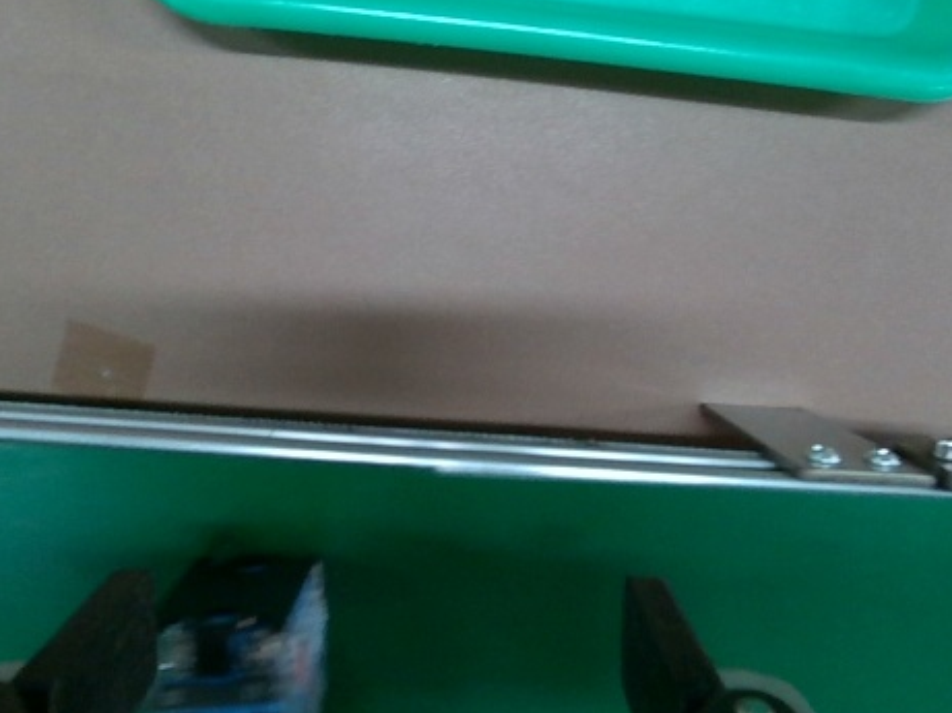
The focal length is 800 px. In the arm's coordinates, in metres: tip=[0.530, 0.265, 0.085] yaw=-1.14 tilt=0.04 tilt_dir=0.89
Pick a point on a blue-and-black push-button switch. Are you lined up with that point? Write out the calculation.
Blue-and-black push-button switch: pixel (240, 685)
Where the gripper would land: (403, 555)
Gap right in the picture: about -0.029 m
Gap up in the picture: about -0.013 m
Picture right, in the arm's axes = (cos(yaw), sin(yaw)) = (cos(-1.14), sin(-1.14)) = (0.418, -0.909)
Picture up, in the arm's axes = (-sin(yaw), cos(yaw)) = (0.909, 0.418)
Move = gap right * picture right + gap up * picture up = -0.029 * (0.418, -0.909) + (-0.013) * (0.909, 0.418) = (-0.024, 0.021) m
Target = tip + move = (0.530, 0.265) + (-0.024, 0.021) = (0.506, 0.286) m
Distance to move = sqrt((-0.024)^2 + 0.021^2) = 0.032 m
Lined up (within 0.02 m)? 0.032 >= 0.02, so no
